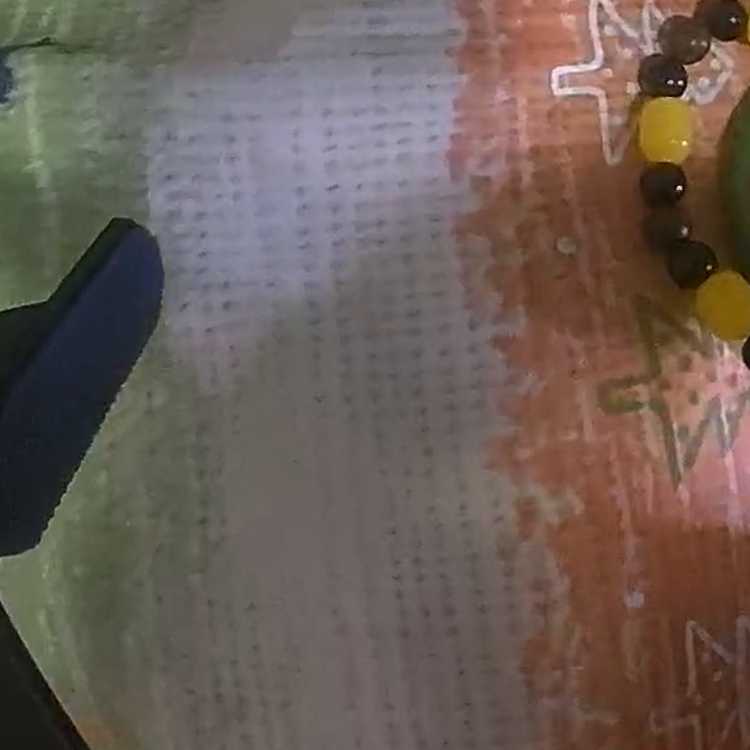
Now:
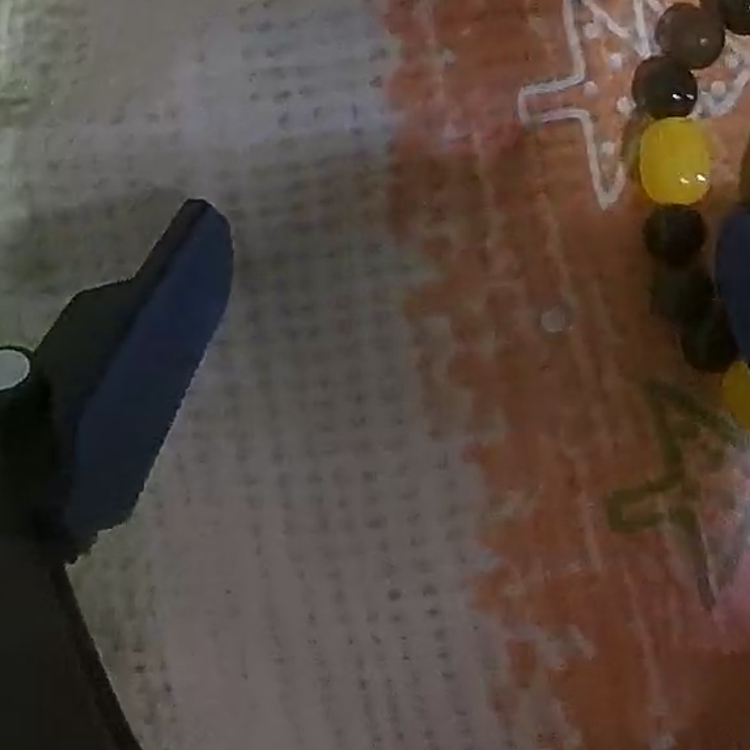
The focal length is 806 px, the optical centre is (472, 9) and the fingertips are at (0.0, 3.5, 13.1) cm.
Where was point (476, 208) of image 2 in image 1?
[514, 157]
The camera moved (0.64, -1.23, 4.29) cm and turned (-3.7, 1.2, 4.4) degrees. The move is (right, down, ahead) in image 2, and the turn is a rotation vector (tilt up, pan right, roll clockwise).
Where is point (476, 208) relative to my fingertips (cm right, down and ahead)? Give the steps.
Same point in image 1: (514, 157)
Lens distortion: small
Without the rotation = (514, 157) rotated by (3.7, -1.2, -4.4) degrees = (506, 101)
Disparity in y = 101 − 208 = -107 px
Pixels from centre = 101 − 9 = 92 px
Depth = (focal length × move down − pixels from centre × move ahead) ÷ disparity = (806 × (-1.23) − 92 × 4.29) ÷ (-107) = (-991.38 − 394.68) ÷ (-107) = -1386.06 ÷ (-107) = 13.0 cm
Right of the camera = (x − centre x) × depth ÷ focal length = (476 − 472) × 13.0 ÷ 806 = 0.1 cm
Down from the camera = (y − centre y) × depth ÷ focal length = (208 − 9) × 13.0 ÷ 806 = 3.2 cm
Offset = (right, down, depth) − fingertips = (0.1, 3.2, 13.0) − (0.0, 3.5, 13.1) = (0.1, -0.3, -0.1) cm
Would the fingertips close on that exact spot? yes
